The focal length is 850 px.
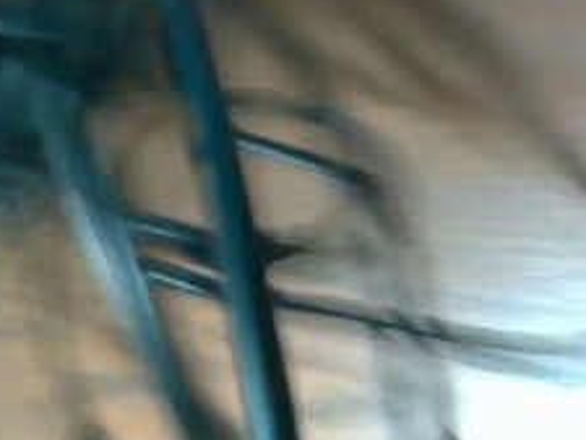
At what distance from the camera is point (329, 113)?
267mm

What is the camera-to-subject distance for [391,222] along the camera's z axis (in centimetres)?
25.8

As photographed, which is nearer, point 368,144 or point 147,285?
point 368,144

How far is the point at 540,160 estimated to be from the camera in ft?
0.76

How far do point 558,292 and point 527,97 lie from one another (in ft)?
0.17

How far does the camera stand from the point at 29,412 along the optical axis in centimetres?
37.1

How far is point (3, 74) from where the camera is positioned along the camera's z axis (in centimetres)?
20.6

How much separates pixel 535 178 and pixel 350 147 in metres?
0.06

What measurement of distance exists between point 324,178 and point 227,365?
7.9 centimetres

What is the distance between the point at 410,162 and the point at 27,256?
0.606 feet

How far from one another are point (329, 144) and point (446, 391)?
3.31 inches

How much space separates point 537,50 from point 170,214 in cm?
14.2

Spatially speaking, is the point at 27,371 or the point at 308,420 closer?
the point at 308,420

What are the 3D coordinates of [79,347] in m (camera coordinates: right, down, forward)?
(-0.089, 0.053, 0.346)

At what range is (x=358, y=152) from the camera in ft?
0.86

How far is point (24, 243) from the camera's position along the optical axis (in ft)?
1.18

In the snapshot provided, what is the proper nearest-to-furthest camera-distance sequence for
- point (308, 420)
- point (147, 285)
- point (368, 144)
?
point (368, 144), point (308, 420), point (147, 285)

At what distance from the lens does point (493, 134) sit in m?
0.24

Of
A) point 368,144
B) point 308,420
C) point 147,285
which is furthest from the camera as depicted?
point 147,285

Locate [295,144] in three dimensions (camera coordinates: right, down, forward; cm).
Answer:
(0.1, -2.4, 27.5)

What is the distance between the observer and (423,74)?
248mm

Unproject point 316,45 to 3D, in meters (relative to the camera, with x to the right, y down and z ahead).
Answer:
(0.007, -0.053, 0.267)

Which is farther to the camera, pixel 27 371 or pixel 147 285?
pixel 27 371
